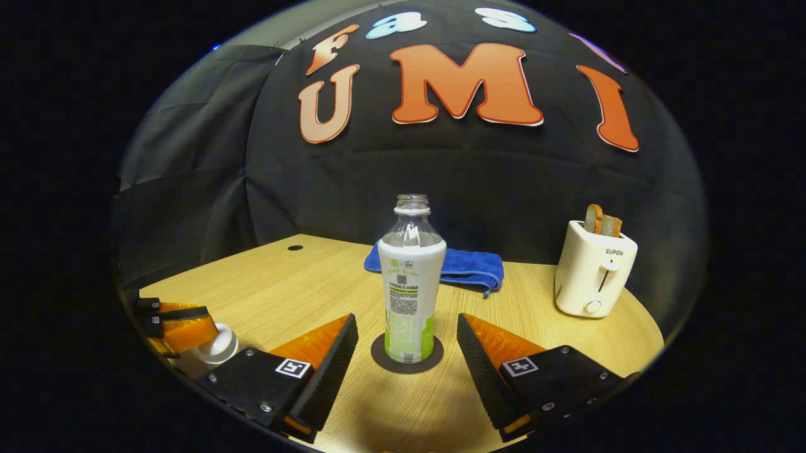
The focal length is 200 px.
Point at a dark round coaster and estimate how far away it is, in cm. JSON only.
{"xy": [404, 369], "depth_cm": 17.7}
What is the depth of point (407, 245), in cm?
14.5
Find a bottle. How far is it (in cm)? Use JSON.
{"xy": [412, 247], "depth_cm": 14.4}
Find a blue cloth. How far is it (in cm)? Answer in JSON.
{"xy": [471, 268], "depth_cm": 36.8}
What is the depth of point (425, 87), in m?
0.351
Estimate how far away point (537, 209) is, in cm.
36.4
